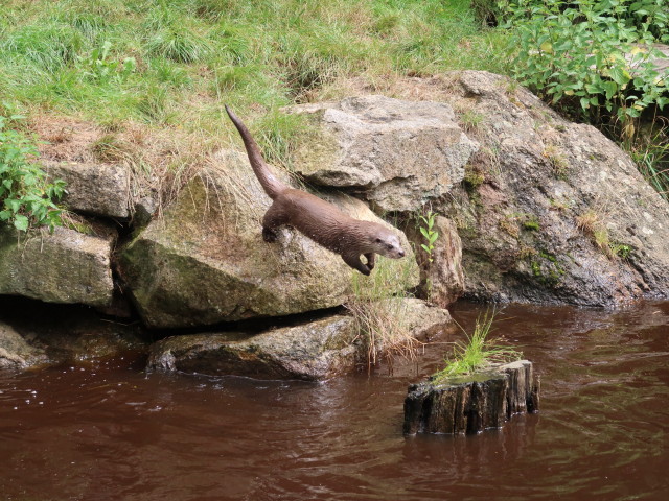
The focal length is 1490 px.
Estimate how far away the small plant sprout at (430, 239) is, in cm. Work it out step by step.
Endpoints: (426, 211), (432, 262)
True size ≈ 37.6 cm
Size in pixels = √((432 − 426)² + (262 − 211)²) = 51 px
Distance from the camera = focal length × true size ÷ size in pixels = 1490 × 37.6 ÷ 51 = 1098.5 cm
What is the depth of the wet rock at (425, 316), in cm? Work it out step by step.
Endpoints: (398, 318), (452, 318)
True size ≈ 37.2 cm
Size in pixels = 452 − 398 = 54 px
Distance from the camera = focal length × true size ÷ size in pixels = 1490 × 37.2 ÷ 54 = 1026.4 cm
